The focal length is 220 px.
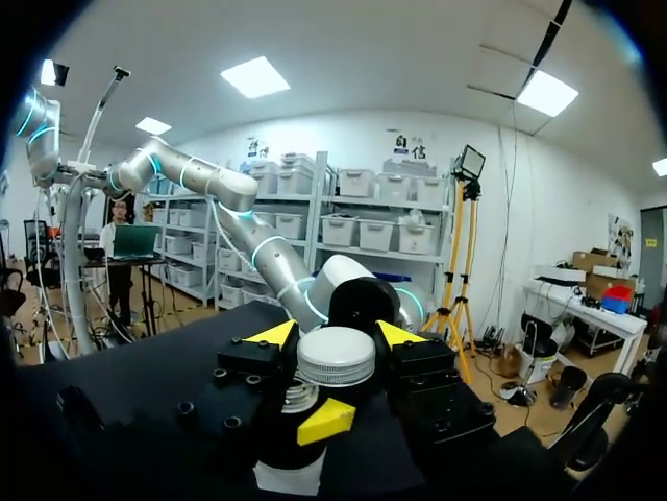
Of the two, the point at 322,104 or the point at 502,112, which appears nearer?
the point at 502,112

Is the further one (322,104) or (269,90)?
(322,104)

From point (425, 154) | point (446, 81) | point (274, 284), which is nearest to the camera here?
point (274, 284)

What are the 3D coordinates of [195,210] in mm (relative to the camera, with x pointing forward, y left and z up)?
(2366, 1849, 500)

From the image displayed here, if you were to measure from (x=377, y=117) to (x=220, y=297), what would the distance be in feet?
9.027

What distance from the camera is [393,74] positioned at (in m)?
1.548

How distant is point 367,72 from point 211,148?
9.040 feet

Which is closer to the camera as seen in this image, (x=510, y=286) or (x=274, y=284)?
(x=274, y=284)

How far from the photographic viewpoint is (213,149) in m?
2.918

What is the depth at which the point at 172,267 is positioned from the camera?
2.424 meters

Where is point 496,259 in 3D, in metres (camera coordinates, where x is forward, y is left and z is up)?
(1.894, -1.669, -0.108)

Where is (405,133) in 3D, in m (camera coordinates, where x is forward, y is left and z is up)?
(2.147, -0.752, 1.304)

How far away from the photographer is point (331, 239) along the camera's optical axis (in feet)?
5.959

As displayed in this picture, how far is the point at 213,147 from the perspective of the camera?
292.0cm

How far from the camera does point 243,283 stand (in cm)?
217.9

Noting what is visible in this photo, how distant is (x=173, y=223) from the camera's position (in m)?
2.406

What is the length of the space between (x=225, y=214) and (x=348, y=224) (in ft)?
4.306

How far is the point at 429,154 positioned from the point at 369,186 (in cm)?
92.7

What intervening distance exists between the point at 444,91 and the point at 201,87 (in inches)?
107.07

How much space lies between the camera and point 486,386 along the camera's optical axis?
1279mm

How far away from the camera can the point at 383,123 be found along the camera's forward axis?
2.212m

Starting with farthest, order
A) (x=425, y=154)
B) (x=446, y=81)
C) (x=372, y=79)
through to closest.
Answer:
(x=425, y=154) → (x=372, y=79) → (x=446, y=81)

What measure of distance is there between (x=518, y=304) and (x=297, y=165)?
9.163 ft
